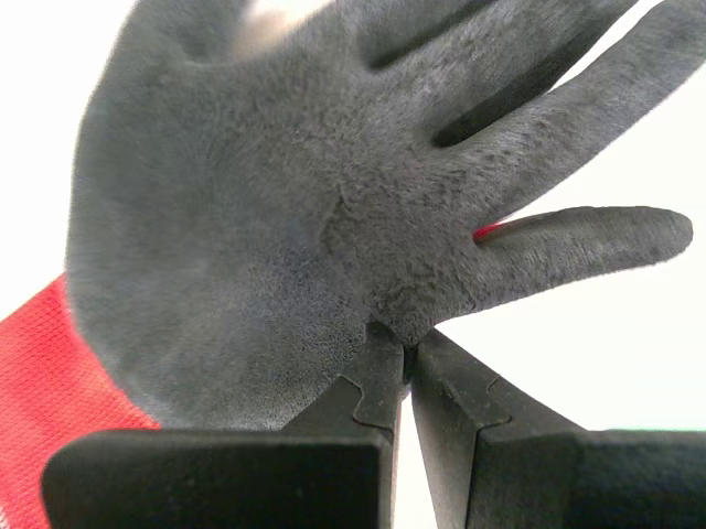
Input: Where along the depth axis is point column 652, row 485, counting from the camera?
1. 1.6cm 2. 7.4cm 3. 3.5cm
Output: 3
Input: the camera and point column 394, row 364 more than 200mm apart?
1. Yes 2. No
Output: 2
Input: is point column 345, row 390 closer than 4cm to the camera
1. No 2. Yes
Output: 1
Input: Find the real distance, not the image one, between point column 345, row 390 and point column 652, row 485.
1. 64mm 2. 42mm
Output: 2
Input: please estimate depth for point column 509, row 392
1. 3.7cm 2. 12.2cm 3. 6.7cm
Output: 3
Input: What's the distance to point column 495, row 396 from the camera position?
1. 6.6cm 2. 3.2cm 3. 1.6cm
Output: 1
